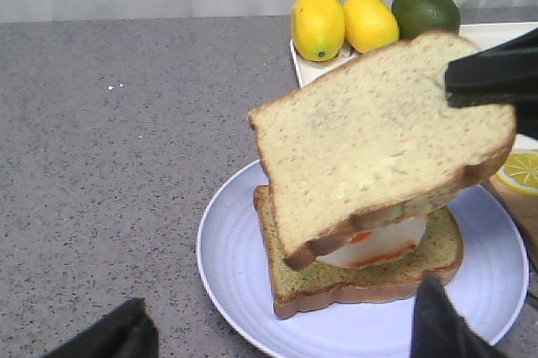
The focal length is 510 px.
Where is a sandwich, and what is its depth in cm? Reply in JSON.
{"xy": [366, 150], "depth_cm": 28.2}
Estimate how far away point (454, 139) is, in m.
0.269
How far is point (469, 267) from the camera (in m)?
0.366
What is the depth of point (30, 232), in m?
0.396
